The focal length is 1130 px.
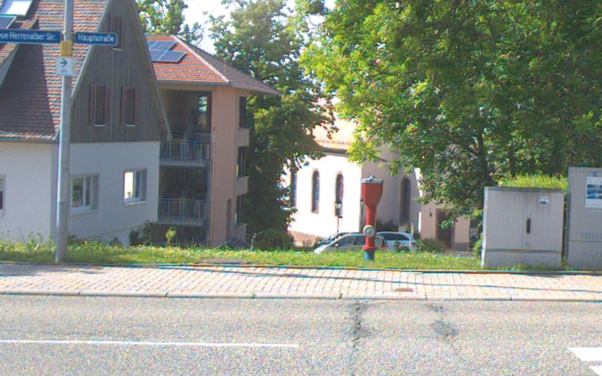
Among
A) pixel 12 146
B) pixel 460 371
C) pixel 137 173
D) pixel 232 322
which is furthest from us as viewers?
pixel 137 173

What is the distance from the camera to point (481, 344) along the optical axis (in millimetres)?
9964

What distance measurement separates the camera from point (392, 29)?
1536 centimetres

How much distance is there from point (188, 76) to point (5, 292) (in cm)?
5094

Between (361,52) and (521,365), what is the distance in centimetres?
1160

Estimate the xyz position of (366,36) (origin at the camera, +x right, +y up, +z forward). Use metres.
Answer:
(1.00, 2.20, 17.24)

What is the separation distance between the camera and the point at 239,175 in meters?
72.6

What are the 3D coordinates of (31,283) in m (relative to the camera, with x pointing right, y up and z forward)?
(-3.23, -1.11, 14.30)

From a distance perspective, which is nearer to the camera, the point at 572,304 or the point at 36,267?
the point at 572,304

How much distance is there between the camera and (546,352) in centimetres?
955

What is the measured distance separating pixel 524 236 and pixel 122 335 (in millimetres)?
7141

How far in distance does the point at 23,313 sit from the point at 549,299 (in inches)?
230

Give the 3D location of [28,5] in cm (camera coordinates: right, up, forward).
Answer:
(-1000, 647, 4367)

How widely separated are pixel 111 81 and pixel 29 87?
4.08 meters

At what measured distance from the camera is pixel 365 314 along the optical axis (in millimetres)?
11890

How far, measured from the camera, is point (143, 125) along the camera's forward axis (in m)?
47.6

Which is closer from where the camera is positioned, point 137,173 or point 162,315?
point 162,315

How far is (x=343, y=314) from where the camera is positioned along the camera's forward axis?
11876 millimetres

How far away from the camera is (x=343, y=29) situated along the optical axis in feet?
55.1

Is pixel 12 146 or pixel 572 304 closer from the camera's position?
pixel 572 304

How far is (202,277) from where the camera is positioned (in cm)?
1476

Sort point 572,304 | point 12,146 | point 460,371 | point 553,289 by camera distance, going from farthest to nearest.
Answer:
point 12,146 > point 553,289 > point 572,304 > point 460,371

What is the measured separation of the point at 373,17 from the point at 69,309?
6.09 metres
